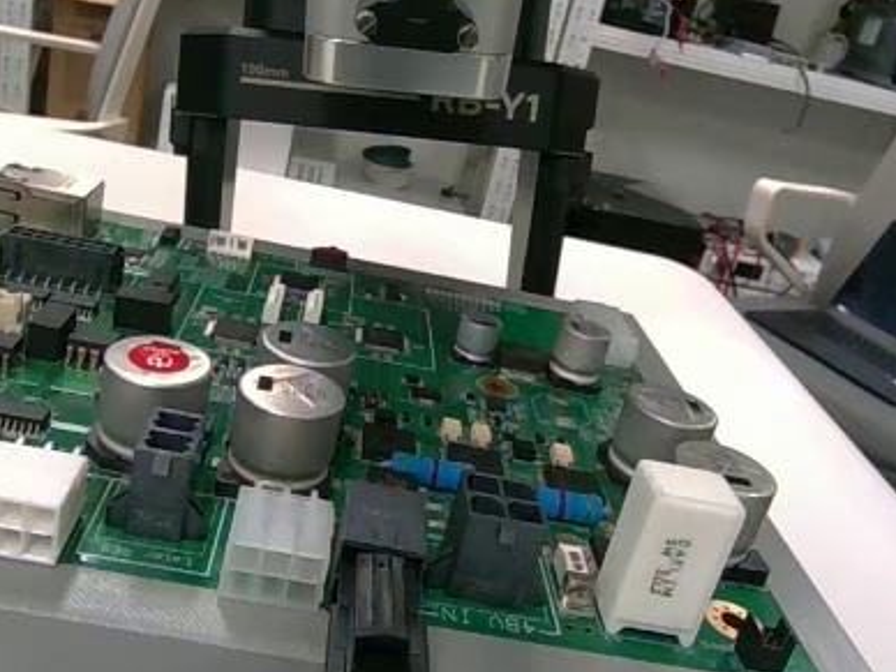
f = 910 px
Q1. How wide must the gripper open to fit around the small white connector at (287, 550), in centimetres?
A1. About 1.4 cm across.

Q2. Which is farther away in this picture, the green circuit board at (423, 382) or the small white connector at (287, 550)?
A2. My answer is the green circuit board.

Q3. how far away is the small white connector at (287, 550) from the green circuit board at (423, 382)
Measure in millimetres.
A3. Around 85 mm.

